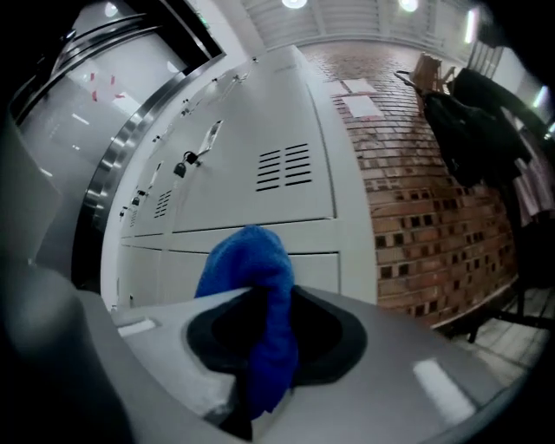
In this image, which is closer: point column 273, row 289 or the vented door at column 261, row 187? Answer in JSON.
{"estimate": "point column 273, row 289"}
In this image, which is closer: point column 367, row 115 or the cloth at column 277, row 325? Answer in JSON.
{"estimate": "cloth at column 277, row 325"}
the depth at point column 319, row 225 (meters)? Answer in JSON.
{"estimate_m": 0.119}
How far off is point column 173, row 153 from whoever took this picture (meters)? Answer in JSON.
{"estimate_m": 0.328}
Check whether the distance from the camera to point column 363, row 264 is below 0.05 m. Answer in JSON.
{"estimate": false}
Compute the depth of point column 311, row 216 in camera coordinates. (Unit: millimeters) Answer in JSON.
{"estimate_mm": 124}
